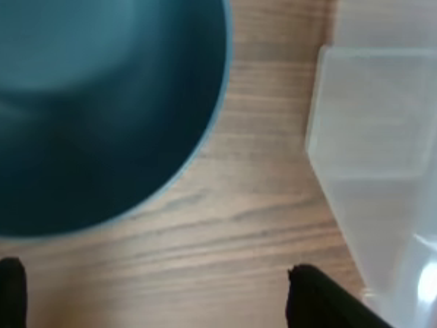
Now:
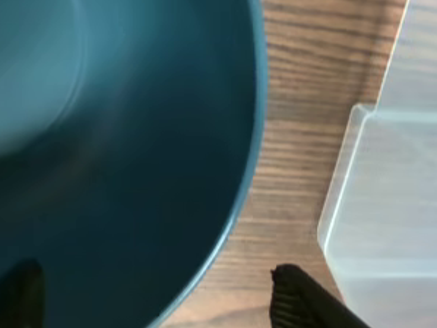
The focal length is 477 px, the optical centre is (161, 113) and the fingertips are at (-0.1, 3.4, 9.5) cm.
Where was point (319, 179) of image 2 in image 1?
[301, 104]
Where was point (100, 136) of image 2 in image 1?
[142, 75]
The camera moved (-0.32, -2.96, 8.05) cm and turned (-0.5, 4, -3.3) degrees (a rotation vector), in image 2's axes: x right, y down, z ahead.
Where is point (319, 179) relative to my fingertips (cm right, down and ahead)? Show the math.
Match in image 1: (301, 104)
Lens distortion: small
Corrected for the turn = (301, 104) rotated by (0.5, -4, 3.3) degrees = (266, 107)
Shift in y = 107 - 179 = -72 px
Pixels from centre = 107 - 113 = -6 px
Depth = (focal length * move down - pixels from centre * move ahead) / shift = (477 * (-2.96) - (-6) * 8.05) / (-72) = (-1411.92 - (-48.3)) / (-72) = -1363.62 / (-72) = 18.9 cm
Right of the camera = (x - centre x) * depth / focal length = (319 - 161) * 18.9 / 477 = 6.3 cm
Down from the camera = (y - centre y) * depth / focal length = (179 - 113) * 18.9 / 477 = 2.6 cm
Offset = (right, down, depth) - fingertips = (6.3, 2.6, 18.9) - (-0.1, 3.4, 9.5) = (6.4, -0.8, 9.4) cm
Would closing now pinch that exact spot? no
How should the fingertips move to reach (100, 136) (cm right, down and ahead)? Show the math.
Match in image 1: (142, 75)
Lens distortion: small
Corrected for the turn = (142, 75) rotated by (0.5, -4, 3.3) degrees = (111, 69)
Shift in y = 69 - 136 = -67 px
Pixels from centre = 69 - 113 = -44 px
Depth = (focal length * move down - pixels from centre * move ahead) / shift = (477 * (-2.96) - (-44) * 8.05) / (-67) = (-1411.92 - (-354.2)) / (-67) = -1057.72 / (-67) = 15.8 cm
Right of the camera = (x - centre x) * depth / focal length = (100 - 161) * 15.8 / 477 = -2.0 cm
Down from the camera = (y - centre y) * depth / focal length = (136 - 113) * 15.8 / 477 = 0.8 cm
Offset = (right, down, depth) - fingertips = (-2.0, 0.8, 15.8) - (-0.1, 3.4, 9.5) = (-1.9, -2.6, 6.3) cm
Would closing now pinch that exact spot? no
